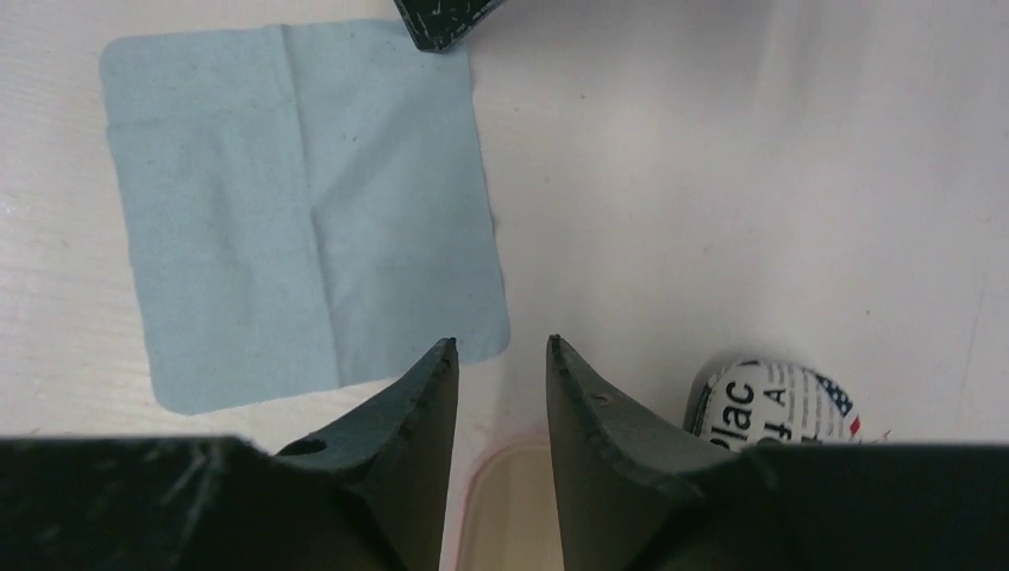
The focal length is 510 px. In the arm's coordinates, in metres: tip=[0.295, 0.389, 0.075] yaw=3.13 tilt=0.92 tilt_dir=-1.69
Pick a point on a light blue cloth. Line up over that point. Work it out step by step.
Light blue cloth: at (295, 145)
Spot straight below the gripper: (477, 333)
Gap right in the image ≈ -0.071 m
Gap up in the image ≈ 0.072 m
Image right, in the arm's axes = (cos(yaw), sin(yaw)) = (cos(3.13), sin(3.13)) = (-1.000, 0.012)
Image up, in the arm's axes = (-sin(yaw), cos(yaw)) = (-0.012, -1.000)
Move = gap right * image right + gap up * image up = -0.071 * (-1.000, 0.012) + 0.072 * (-0.012, -1.000) = (0.070, -0.073) m
Goal = tip + move = (0.295, 0.389) + (0.070, -0.073) = (0.365, 0.316) m
Length of the move = sqrt(0.070^2 + (-0.073)^2) = 0.101 m
Lined up before the move (within 0.02 m)? 0.101 >= 0.02, so no
